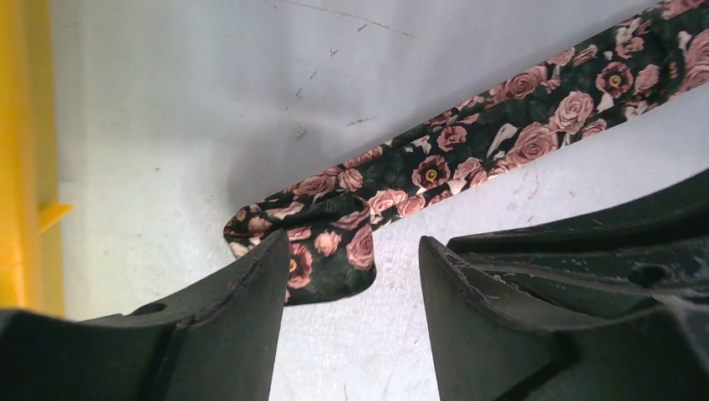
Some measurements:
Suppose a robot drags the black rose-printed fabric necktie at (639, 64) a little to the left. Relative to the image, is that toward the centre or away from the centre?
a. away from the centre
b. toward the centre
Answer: b
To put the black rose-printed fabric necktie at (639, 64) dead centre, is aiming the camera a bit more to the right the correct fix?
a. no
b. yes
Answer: b
